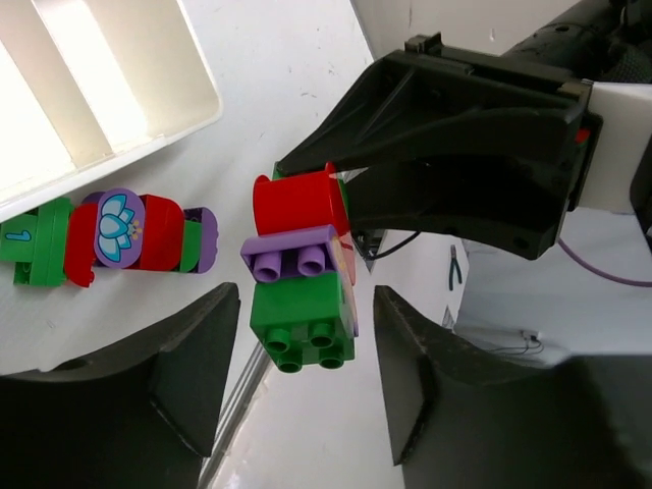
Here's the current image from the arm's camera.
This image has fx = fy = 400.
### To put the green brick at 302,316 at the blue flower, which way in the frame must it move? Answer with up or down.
Up

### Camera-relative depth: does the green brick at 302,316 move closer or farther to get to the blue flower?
Farther

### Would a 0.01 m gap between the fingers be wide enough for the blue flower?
No

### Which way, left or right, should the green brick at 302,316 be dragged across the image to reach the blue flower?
Left

